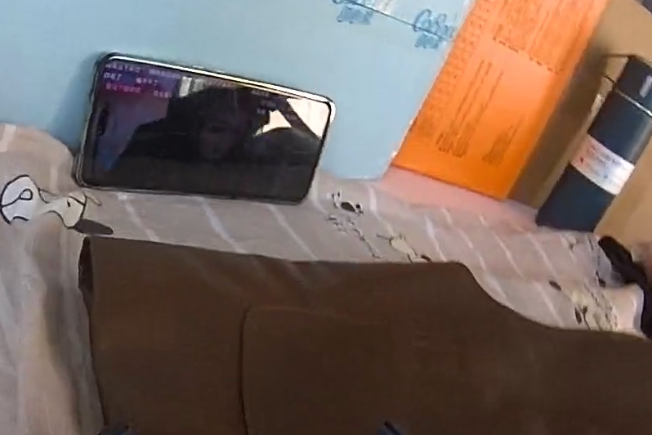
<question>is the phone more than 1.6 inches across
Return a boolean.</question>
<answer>True</answer>
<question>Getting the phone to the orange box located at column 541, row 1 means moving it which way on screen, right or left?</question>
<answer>Right.</answer>
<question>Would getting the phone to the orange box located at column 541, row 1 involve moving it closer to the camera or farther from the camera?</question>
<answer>Farther.</answer>
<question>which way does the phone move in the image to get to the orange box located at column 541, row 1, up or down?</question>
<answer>Up.</answer>
